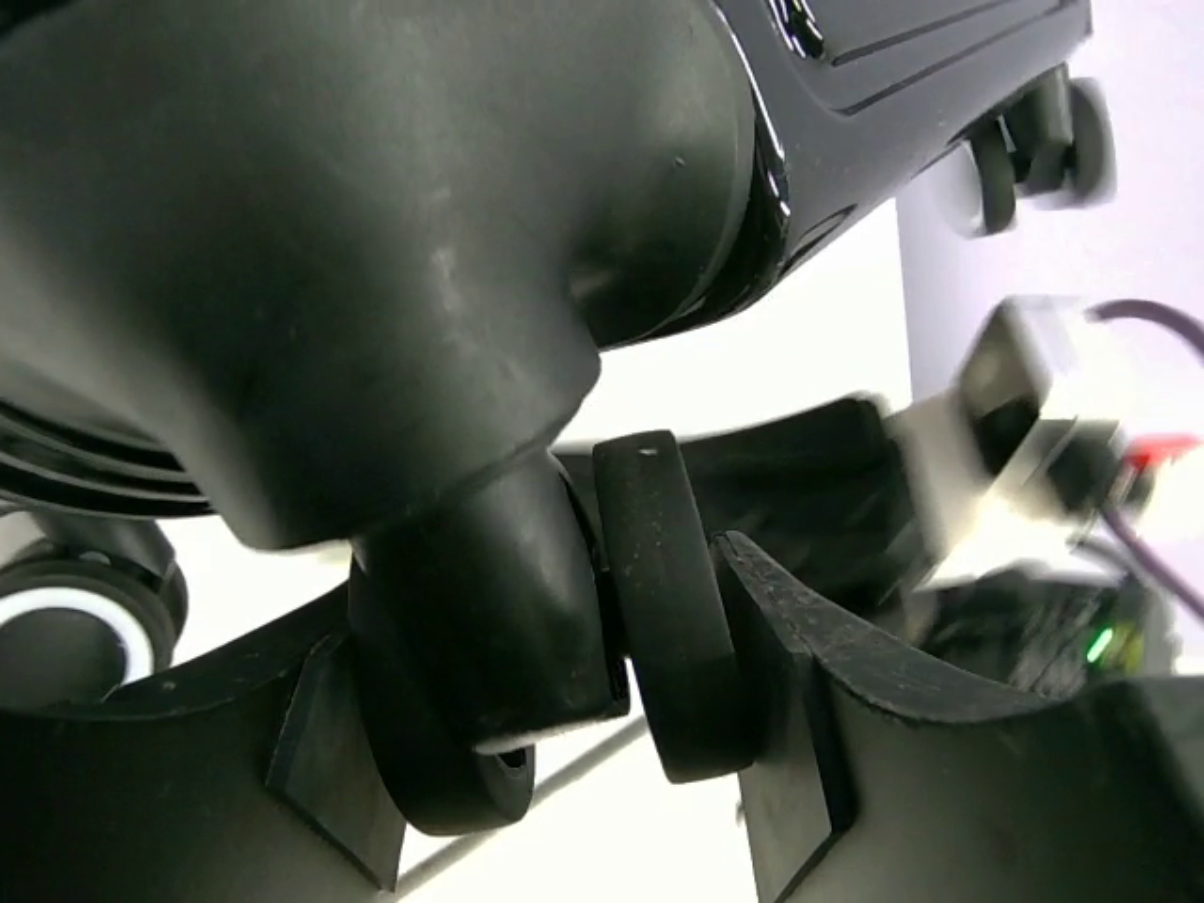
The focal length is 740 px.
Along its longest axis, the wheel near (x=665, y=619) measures 4.8 centimetres.
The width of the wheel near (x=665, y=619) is 1.3 centimetres.
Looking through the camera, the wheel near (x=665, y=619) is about 9.5 centimetres away.
